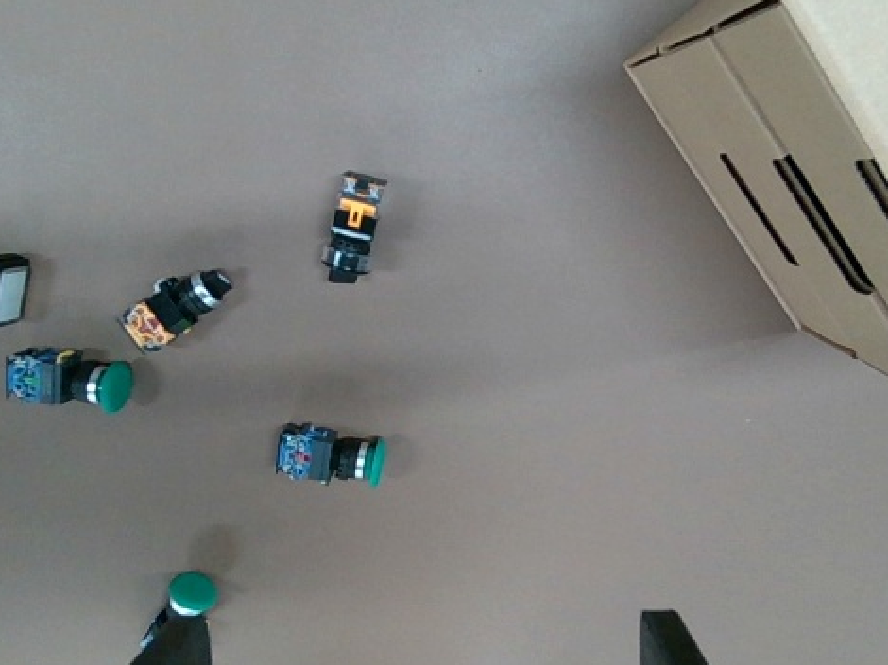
**Question:** What's the approach distance from the fingertips to the slotted cardboard box at pixel (868, 95)?
**Answer:** About 12.7cm.

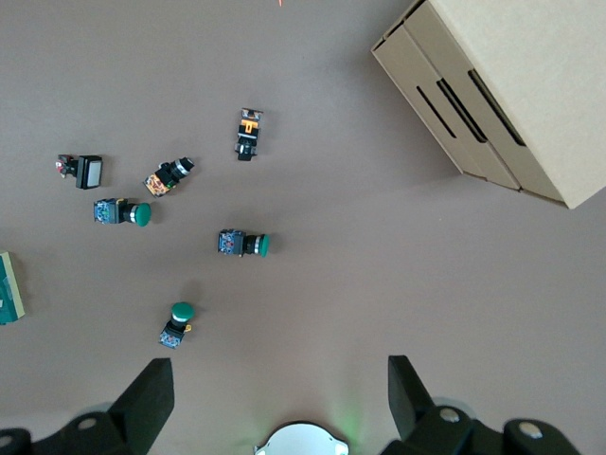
**Question:** What's the approach distance from the fingertips to the slotted cardboard box at pixel (504, 78)?
**Answer:** About 17.0cm.

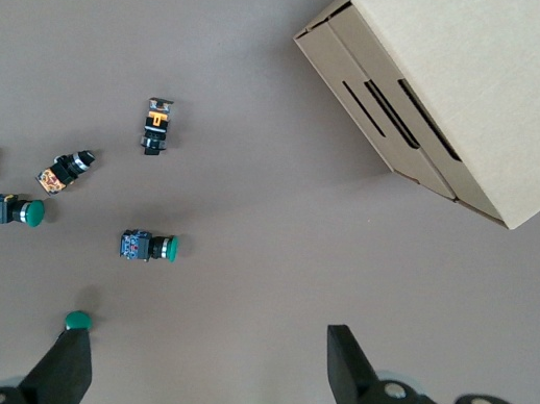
**Question:** What's the approach distance from the fingertips to the slotted cardboard box at pixel (440, 51)?
**Answer:** About 16.2cm.

